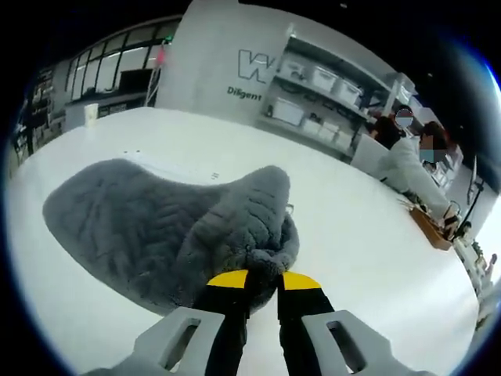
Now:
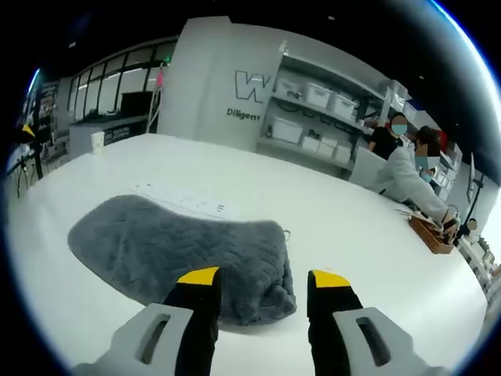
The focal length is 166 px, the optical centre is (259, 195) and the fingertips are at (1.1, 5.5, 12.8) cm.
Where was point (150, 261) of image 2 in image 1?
[123, 231]
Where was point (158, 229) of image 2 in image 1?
[138, 194]
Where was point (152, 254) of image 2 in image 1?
[126, 223]
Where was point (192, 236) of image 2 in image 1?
[178, 204]
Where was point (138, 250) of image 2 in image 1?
[111, 217]
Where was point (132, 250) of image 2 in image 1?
[103, 216]
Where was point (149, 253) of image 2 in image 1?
[123, 221]
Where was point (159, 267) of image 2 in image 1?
[132, 239]
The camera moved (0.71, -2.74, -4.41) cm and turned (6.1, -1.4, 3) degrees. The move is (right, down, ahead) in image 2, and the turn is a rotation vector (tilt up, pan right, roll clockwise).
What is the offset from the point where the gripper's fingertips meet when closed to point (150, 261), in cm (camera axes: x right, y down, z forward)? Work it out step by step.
Match in image 1: (123, 231)
Lens distortion: too large to triangulate
Estimated depth ≈ 15.8 cm
Right of the camera ≈ -13.4 cm
Down from the camera ≈ 8.1 cm
Offset = (right, down, depth) − fingertips = (-13.4, 8.1, 15.8) − (1.1, 5.5, 12.8) = (-14.5, 2.6, 3.0) cm
Would closing now pinch that exact spot? no
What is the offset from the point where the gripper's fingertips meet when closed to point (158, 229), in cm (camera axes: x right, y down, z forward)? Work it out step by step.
Match in image 1: (138, 194)
Lens distortion: too large to triangulate
Estimated depth ≈ 20.9 cm
Right of the camera ≈ -15.1 cm
Down from the camera ≈ 5.2 cm
Offset = (right, down, depth) − fingertips = (-15.1, 5.2, 20.9) − (1.1, 5.5, 12.8) = (-16.2, -0.3, 8.1) cm
Would closing now pinch that exact spot? no
